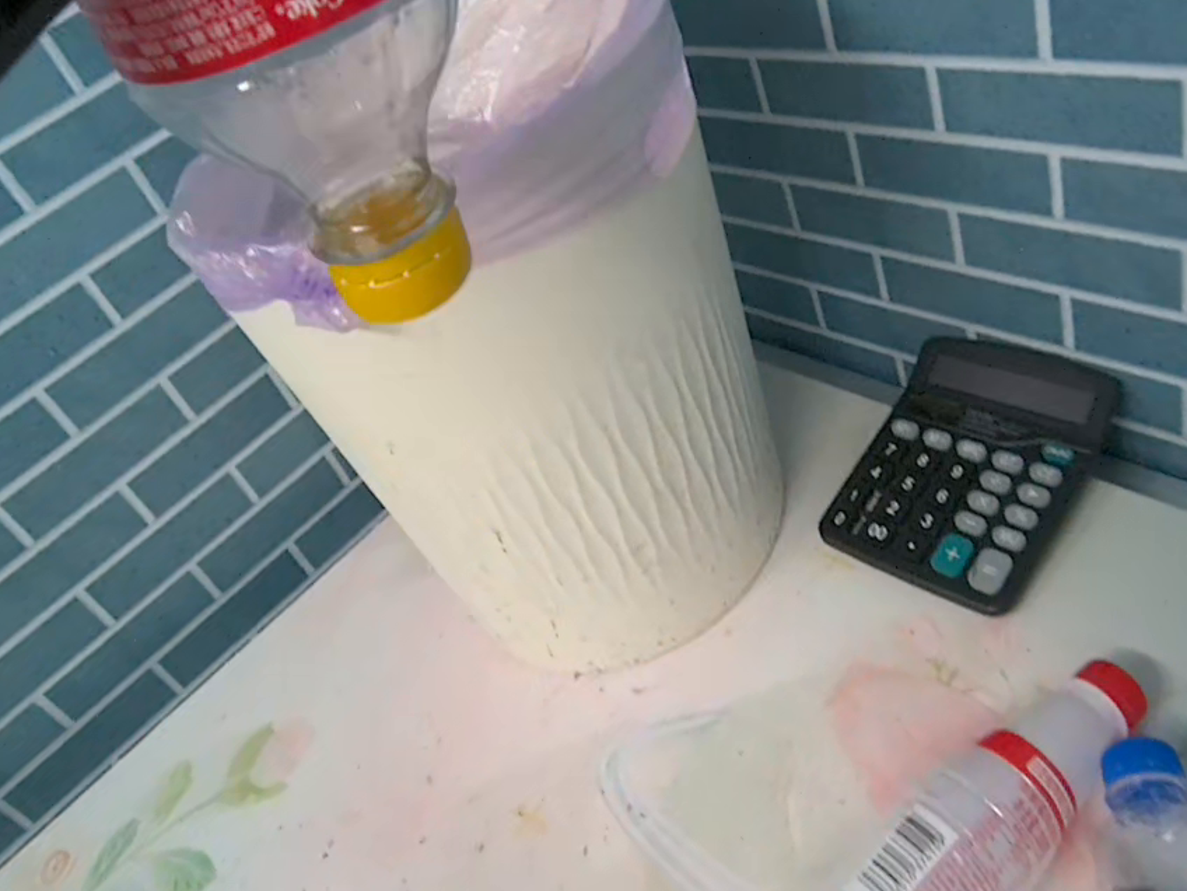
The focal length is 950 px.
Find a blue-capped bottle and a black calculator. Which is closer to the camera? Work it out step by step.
Blue-capped bottle: at (1176, 856), depth ~ 38.2 cm
Black calculator: at (972, 471), depth ~ 53.6 cm
Compare the depths: 38.2 < 53.6
Closer: blue-capped bottle
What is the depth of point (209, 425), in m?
0.692
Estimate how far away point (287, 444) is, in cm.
73.7
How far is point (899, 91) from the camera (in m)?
0.513
